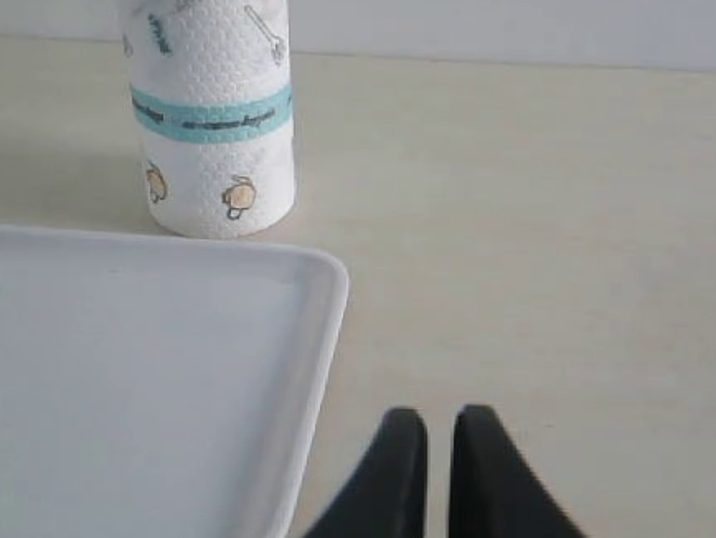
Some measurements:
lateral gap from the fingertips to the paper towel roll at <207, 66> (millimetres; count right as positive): -112
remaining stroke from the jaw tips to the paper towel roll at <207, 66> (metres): 0.298
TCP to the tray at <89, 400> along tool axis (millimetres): 203
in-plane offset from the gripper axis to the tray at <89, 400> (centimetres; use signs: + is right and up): [-14.9, -11.0]
